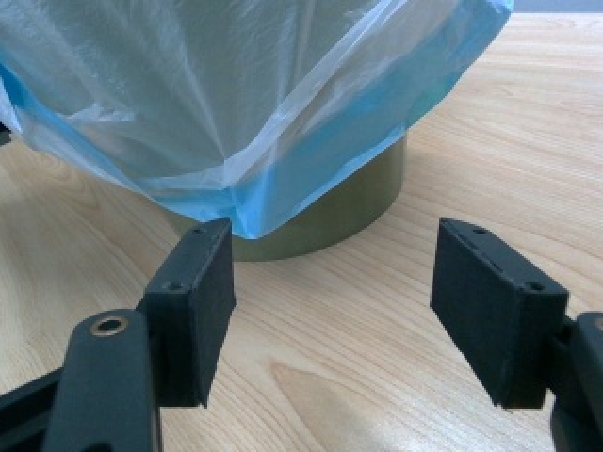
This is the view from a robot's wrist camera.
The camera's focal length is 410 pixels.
Does the spot at pixel (x=51, y=162) lie farther from the camera than the blue hem @ (x=315, y=177)?
=> Yes
Estimate how far from the lens the spot at pixel (x=407, y=396) is.
=> Approx. 15 centimeters
quick q: the spot at pixel (x=532, y=198) farther from cam than the spot at pixel (x=492, y=63)?
=> No
Guess how far the bin @ (x=343, y=202) is from the lens.
=> Approx. 21 centimeters
Would you say the spot at pixel (x=513, y=74) or the spot at pixel (x=195, y=234) is farther from the camera?
=> The spot at pixel (x=513, y=74)
How much distance separates the camera from the spot at pixel (x=377, y=138)?
=> Approx. 19 centimeters
